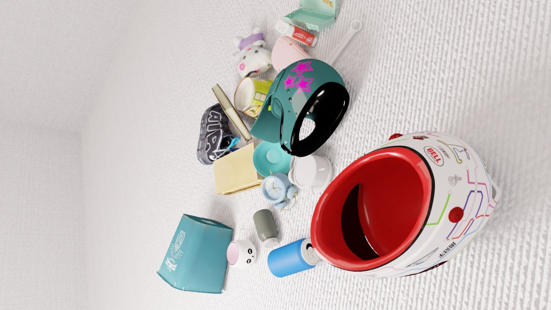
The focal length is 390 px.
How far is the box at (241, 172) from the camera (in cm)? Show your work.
Edges: (215, 185), (263, 177)
Actual size ≈ 16.5 cm
Apparent size = sqrt((263 - 215)^2 + (185 - 177)^2) = 49 px
Distance from the camera = focal length * actual size / apparent size = 390 * 16.5 / 49 = 131.3 cm
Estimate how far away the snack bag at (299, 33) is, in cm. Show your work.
Edges: (275, 24), (316, 43)
Actual size ≈ 13.3 cm
Apparent size = sqrt((316 - 275)^2 + (43 - 24)^2) = 45 px
Distance from the camera = focal length * actual size / apparent size = 390 * 13.3 / 45 = 115.3 cm
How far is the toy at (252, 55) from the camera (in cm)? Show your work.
Edges: (239, 36), (254, 77)
Actual size ≈ 15.2 cm
Apparent size = sqrt((254 - 239)^2 + (77 - 36)^2) = 44 px
Distance from the camera = focal length * actual size / apparent size = 390 * 15.2 / 44 = 134.7 cm
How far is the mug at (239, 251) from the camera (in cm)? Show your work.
Edges: (241, 228), (241, 268)
Actual size ≈ 12.5 cm
Apparent size = 268 - 228 = 40 px
Distance from the camera = focal length * actual size / apparent size = 390 * 12.5 / 40 = 121.9 cm
